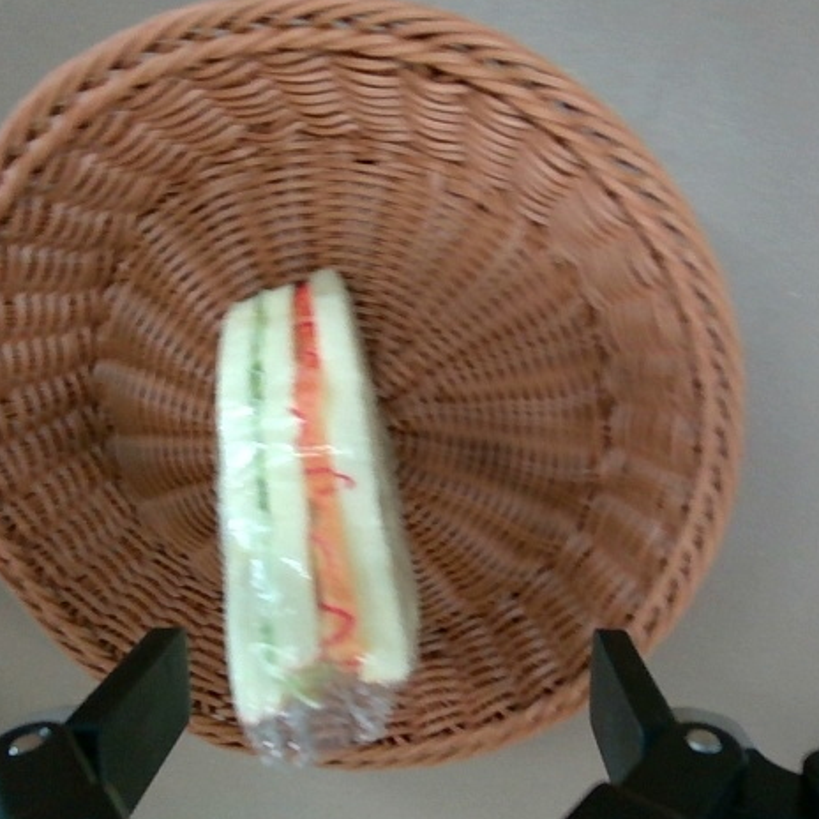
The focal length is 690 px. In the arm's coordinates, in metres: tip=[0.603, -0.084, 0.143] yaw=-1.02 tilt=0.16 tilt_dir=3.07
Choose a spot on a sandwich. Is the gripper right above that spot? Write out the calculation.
Sandwich: pixel (309, 516)
Going straight down, the gripper lands at: (445, 453)
Gap right in the picture ≈ -0.034 m
Gap up in the picture ≈ 0.009 m (measured in the arm's xy plane; from this camera angle, the point appears below the landing spot)
Picture right, in the arm's axes = (cos(yaw), sin(yaw)) = (cos(-1.02), sin(-1.02)) = (0.523, -0.852)
Picture up, in the arm's axes = (-sin(yaw), cos(yaw)) = (0.852, 0.523)
Move = gap right × picture right + gap up × picture up = -0.034 × (0.523, -0.852) + 0.009 × (0.852, 0.523) = (-0.010, 0.034) m
Goal = tip + move = (0.603, -0.084) + (-0.010, 0.034) = (0.593, -0.050) m
Length of the move = √((-0.010)² + 0.034²) = 0.035 m
Lined up (within 0.02 m)? 0.035 ≥ 0.02, so no
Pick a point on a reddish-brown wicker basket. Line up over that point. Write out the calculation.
Reddish-brown wicker basket: pixel (653, 270)
Going straight down, the gripper lands at: (445, 453)
Gap right in the picture ≈ 0.073 m
Gap up in the picture ≈ 0.078 m
Picture right, in the arm's axes = (cos(yaw), sin(yaw)) = (cos(-1.02), sin(-1.02)) = (0.523, -0.852)
Picture up, in the arm's axes = (-sin(yaw), cos(yaw)) = (0.852, 0.523)
Move = gap right × picture right + gap up × picture up = 0.073 × (0.523, -0.852) + 0.078 × (0.852, 0.523) = (0.105, -0.021) m
Goal = tip + move = (0.603, -0.084) + (0.105, -0.021) = (0.708, -0.105) m
Length of the move = √(0.105² + (-0.021)²) = 0.107 m
Lined up before the move (within 0.02 m)? 0.107 ≥ 0.02, so no
